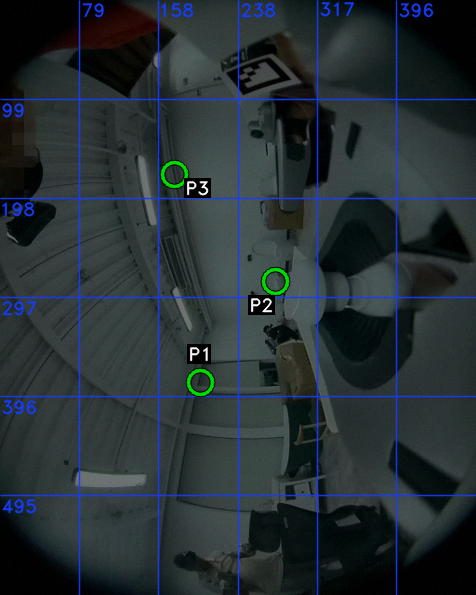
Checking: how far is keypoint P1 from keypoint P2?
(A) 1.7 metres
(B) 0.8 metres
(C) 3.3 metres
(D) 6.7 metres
(C) 3.3 metres
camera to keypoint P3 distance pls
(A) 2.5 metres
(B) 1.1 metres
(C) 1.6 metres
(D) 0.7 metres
(A) 2.5 metres
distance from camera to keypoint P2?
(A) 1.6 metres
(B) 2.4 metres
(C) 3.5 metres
(C) 3.5 metres
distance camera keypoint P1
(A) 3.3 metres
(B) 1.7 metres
(A) 3.3 metres
